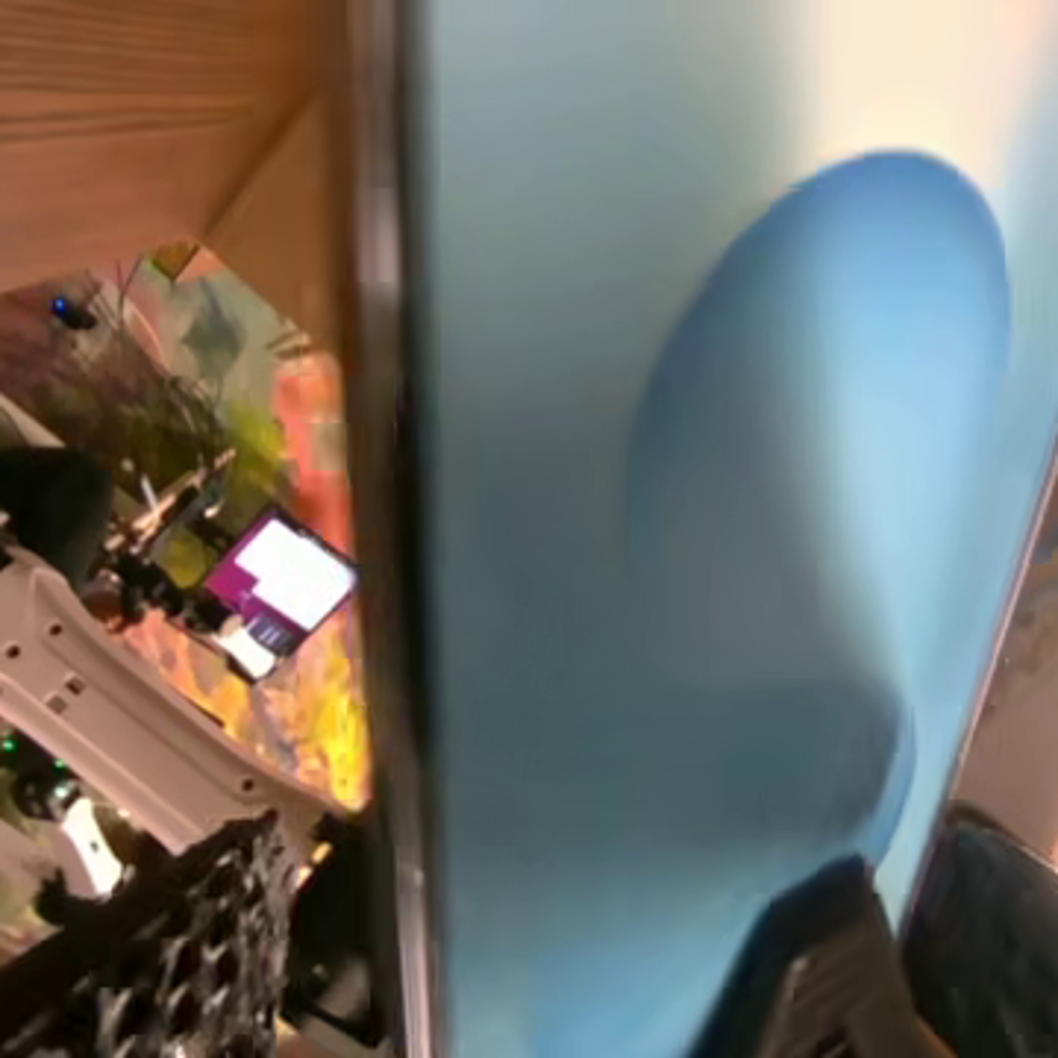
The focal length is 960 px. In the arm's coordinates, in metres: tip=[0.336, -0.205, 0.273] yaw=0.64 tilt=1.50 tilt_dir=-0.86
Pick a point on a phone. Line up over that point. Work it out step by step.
Phone: pixel (715, 442)
Where the gripper would land: (621, 868)
Offset right in the picture ≈ 0.039 m
Offset up in the picture ≈ 0.014 m
Picture right, in the arm's axes = (cos(yaw), sin(yaw)) = (cos(0.64), sin(0.64)) = (0.802, 0.597)
Picture up, in the arm's axes = (-sin(yaw), cos(yaw)) = (-0.597, 0.802)
Move = offset right · picture right + offset up · picture up = 0.039 · (0.802, 0.597) + 0.014 · (-0.597, 0.802) = (0.023, 0.035) m
New position = tip + move = (0.336, -0.205) + (0.023, 0.035) = (0.359, -0.170) m
Distance to move = √(0.023² + 0.035²) = 0.042 m
Lined up already (within 0.02 m)? 0.042 ≥ 0.02, so no
